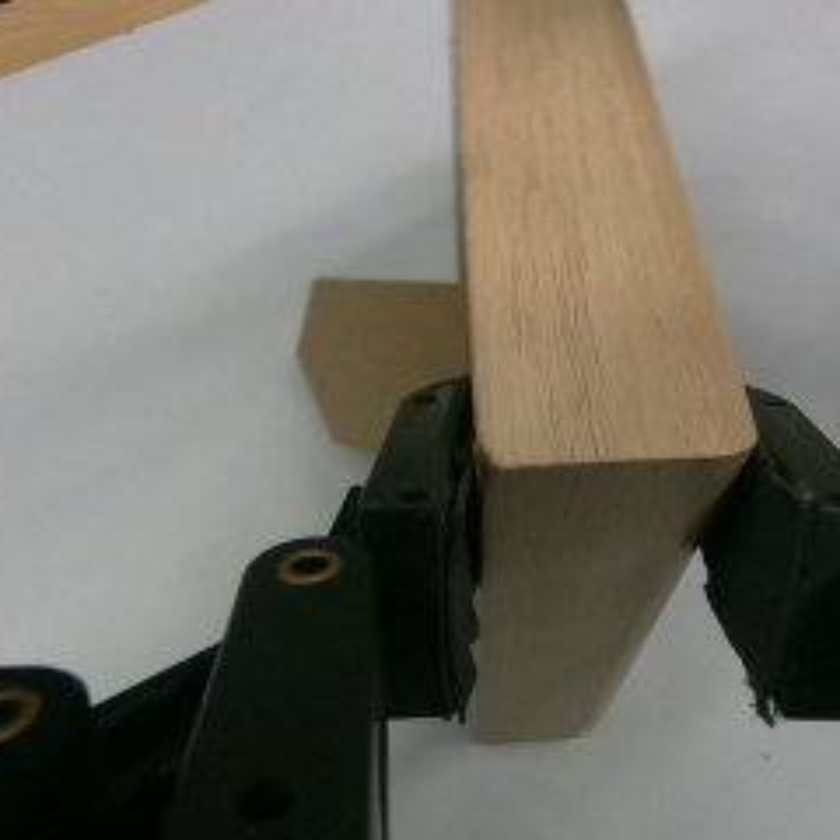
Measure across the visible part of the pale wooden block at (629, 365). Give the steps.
True size ≈ 2.6 cm
Edge pixels: (472, 371), (737, 362)
Size in pixels = √((737 − 472)² + (371 − 362)²) = 265 px
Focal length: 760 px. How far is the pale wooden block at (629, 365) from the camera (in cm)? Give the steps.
Depth = focal length × true size / size in pixels = 760 × 2.6 / 265 = 7.5 cm
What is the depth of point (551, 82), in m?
0.09
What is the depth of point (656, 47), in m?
0.33
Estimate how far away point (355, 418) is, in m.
0.21
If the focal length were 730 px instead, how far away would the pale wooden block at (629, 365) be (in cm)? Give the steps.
Depth = focal length × true size / size in pixels = 730 × 2.6 / 265 = 7.2 cm
